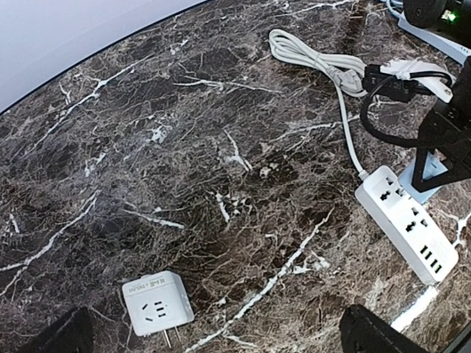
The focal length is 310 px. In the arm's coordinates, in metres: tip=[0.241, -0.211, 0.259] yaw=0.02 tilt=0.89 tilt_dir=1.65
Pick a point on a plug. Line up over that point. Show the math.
Plug: pixel (158, 305)
Where the gripper would land: (238, 315)
Gap right in the picture: about -0.076 m
Gap up in the picture: about 0.011 m
Picture right, in the arm's axes = (cos(yaw), sin(yaw)) = (cos(0.02), sin(0.02)) = (1.000, 0.020)
Picture up, in the arm's axes = (-sin(yaw), cos(yaw)) = (-0.020, 1.000)
Move = gap right * picture right + gap up * picture up = -0.076 * (1.000, 0.020) + 0.011 * (-0.020, 1.000) = (-0.076, 0.009) m
New position = tip + move = (0.241, -0.211) + (-0.076, 0.009) = (0.165, -0.202) m
Distance to move = sqrt((-0.076)^2 + 0.009^2) = 0.077 m
Lined up to begin with (within 0.02 m)? 0.077 >= 0.02, so no
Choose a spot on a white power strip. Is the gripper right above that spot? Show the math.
White power strip: pixel (401, 216)
Where the gripper would land: (238, 315)
Gap right in the picture: about 0.198 m
Gap up in the picture: about 0.091 m
Picture right, in the arm's axes = (cos(yaw), sin(yaw)) = (cos(0.02), sin(0.02)) = (1.000, 0.020)
Picture up, in the arm's axes = (-sin(yaw), cos(yaw)) = (-0.020, 1.000)
Move = gap right * picture right + gap up * picture up = 0.198 * (1.000, 0.020) + 0.091 * (-0.020, 1.000) = (0.196, 0.095) m
New position = tip + move = (0.241, -0.211) + (0.196, 0.095) = (0.437, -0.116) m
Distance to move = sqrt(0.196^2 + 0.095^2) = 0.218 m
Lined up (within 0.02 m)? 0.218 >= 0.02, so no
